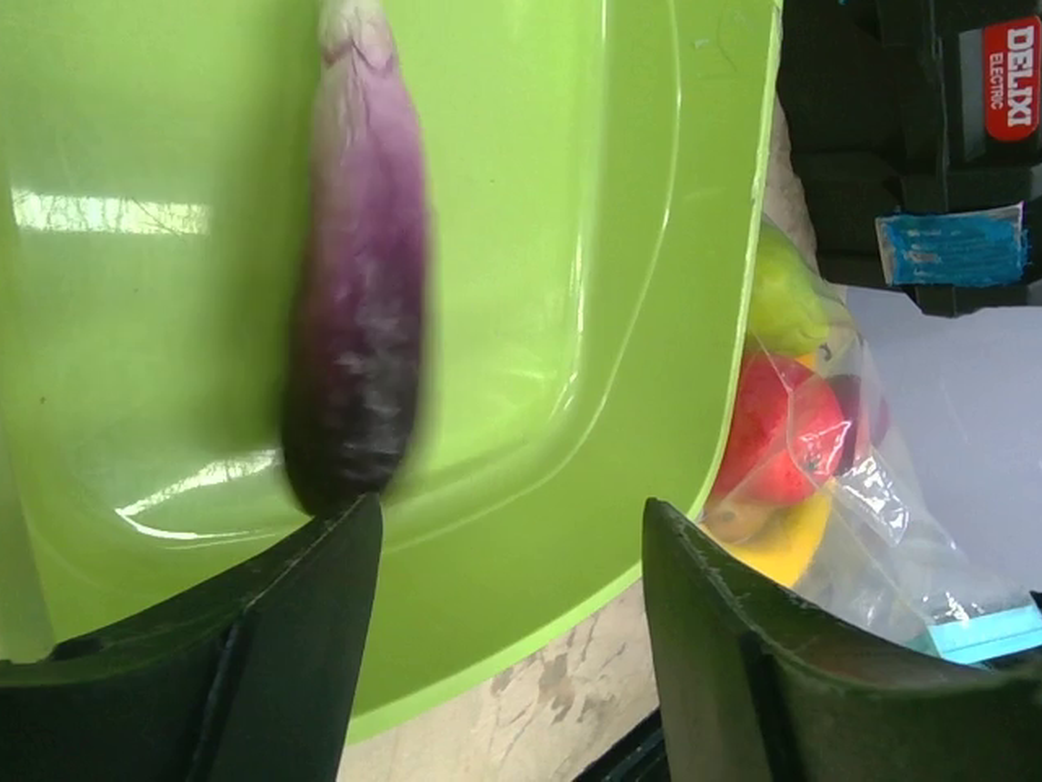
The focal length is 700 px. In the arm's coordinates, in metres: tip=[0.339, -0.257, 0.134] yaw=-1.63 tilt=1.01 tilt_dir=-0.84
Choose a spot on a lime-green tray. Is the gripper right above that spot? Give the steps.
Lime-green tray: pixel (91, 123)
Spot straight below the gripper: (298, 439)
Offset right in the picture ≈ -0.035 m
Offset up in the picture ≈ 0.086 m
Picture right, in the arm's axes = (cos(yaw), sin(yaw)) = (cos(-1.63), sin(-1.63)) = (-0.059, -0.998)
Picture up, in the arm's axes = (-sin(yaw), cos(yaw)) = (0.998, -0.059)
Move = offset right × picture right + offset up × picture up = -0.035 × (-0.059, -0.998) + 0.086 × (0.998, -0.059) = (0.088, 0.030) m
New position = tip + move = (0.339, -0.257) + (0.088, 0.030) = (0.427, -0.227) m
Distance to move = √(0.088² + 0.030²) = 0.093 m
Lined up (within 0.02 m)? 0.093 ≥ 0.02, so no
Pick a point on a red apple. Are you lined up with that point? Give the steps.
Red apple: pixel (787, 432)
Spot straight below the gripper: (298, 439)
Offset right in the picture ≈ 0.207 m
Offset up in the picture ≈ -0.026 m
Picture right, in the arm's axes = (cos(yaw), sin(yaw)) = (cos(-1.63), sin(-1.63)) = (-0.059, -0.998)
Picture up, in the arm's axes = (-sin(yaw), cos(yaw)) = (0.998, -0.059)
Move = offset right × picture right + offset up × picture up = 0.207 × (-0.059, -0.998) + (-0.026) × (0.998, -0.059) = (-0.038, -0.205) m
New position = tip + move = (0.339, -0.257) + (-0.038, -0.205) = (0.301, -0.462) m
Distance to move = √((-0.038)² + (-0.205)²) = 0.208 m
Lined up (within 0.02 m)? 0.208 ≥ 0.02, so no
